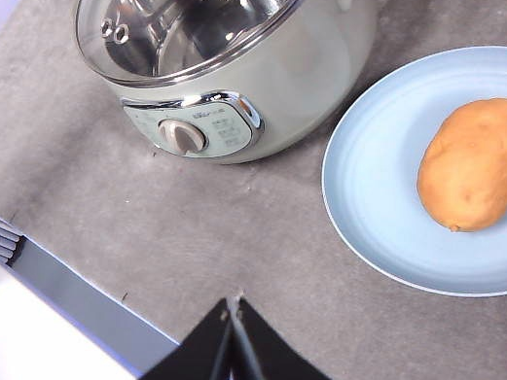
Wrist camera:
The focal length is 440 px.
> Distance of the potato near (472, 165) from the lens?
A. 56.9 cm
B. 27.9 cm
B
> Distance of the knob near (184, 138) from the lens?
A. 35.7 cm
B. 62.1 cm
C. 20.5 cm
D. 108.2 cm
A
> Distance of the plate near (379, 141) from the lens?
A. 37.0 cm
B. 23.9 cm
A
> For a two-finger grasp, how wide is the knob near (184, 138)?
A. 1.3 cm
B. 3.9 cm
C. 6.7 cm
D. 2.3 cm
B
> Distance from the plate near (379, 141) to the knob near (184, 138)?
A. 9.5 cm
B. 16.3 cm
B
